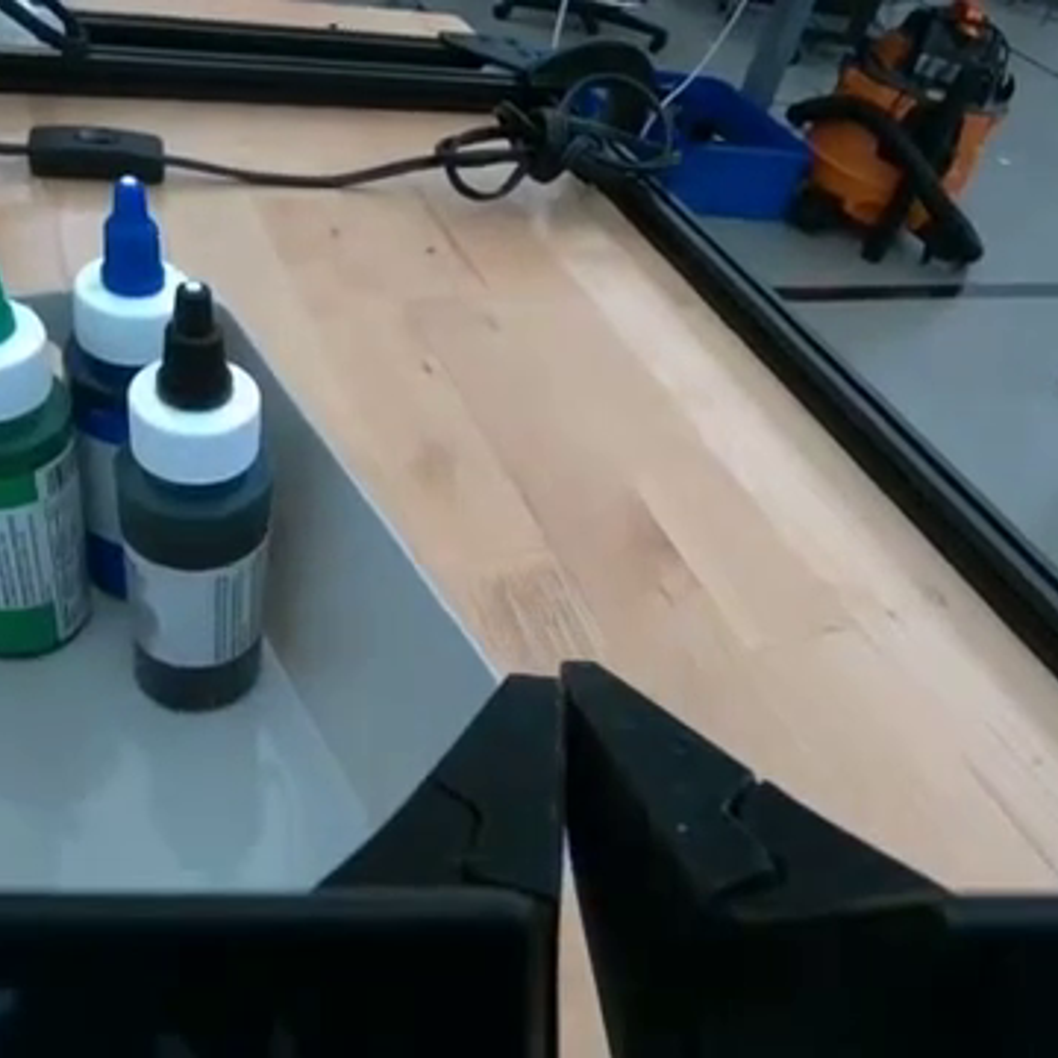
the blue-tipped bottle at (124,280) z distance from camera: 21.2 centimeters.
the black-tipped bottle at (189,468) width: 3.2 centimeters.
